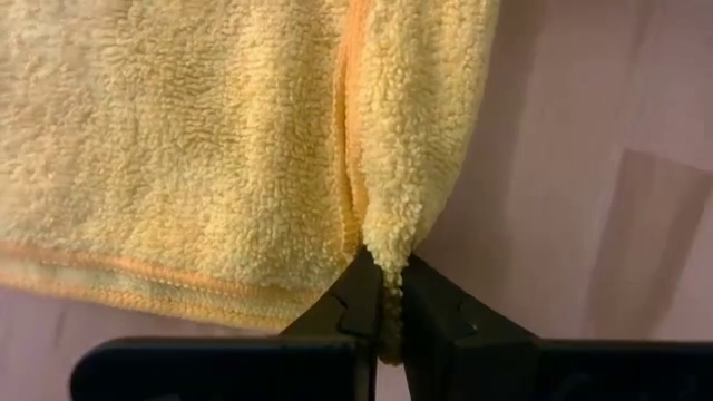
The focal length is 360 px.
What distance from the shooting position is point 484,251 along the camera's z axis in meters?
0.10

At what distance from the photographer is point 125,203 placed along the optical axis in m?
0.10

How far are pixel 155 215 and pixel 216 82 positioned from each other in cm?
4.0

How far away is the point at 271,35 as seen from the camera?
0.09 m

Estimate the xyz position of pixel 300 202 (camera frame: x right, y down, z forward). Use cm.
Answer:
(-1.6, -0.1, 9.8)

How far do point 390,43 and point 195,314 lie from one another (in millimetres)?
87

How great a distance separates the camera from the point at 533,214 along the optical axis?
10.0 cm

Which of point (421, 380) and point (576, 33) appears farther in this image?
point (576, 33)

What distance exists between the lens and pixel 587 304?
0.10 m

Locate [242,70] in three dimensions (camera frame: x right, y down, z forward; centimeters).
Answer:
(-3.2, -3.6, 9.7)

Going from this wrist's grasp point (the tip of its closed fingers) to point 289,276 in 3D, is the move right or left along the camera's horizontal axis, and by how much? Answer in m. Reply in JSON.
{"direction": "left", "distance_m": 0.029}

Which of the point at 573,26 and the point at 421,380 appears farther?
the point at 573,26

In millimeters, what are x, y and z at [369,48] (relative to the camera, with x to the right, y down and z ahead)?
(2, -38, 88)

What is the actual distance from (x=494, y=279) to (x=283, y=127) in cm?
7.1

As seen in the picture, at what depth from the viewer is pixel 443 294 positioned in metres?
0.07

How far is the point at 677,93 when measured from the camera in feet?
0.33

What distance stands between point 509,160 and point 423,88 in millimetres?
33

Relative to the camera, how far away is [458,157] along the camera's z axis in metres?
0.09

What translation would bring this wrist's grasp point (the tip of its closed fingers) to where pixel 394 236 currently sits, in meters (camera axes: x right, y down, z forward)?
(-0.002, -0.011, -0.024)

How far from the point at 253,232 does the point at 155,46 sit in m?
0.06

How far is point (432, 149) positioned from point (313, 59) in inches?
1.58

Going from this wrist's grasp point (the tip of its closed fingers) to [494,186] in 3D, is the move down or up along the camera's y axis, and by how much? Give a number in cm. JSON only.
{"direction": "up", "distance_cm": 2.4}

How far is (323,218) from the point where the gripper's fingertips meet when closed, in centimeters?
2.7

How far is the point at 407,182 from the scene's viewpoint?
0.09 metres
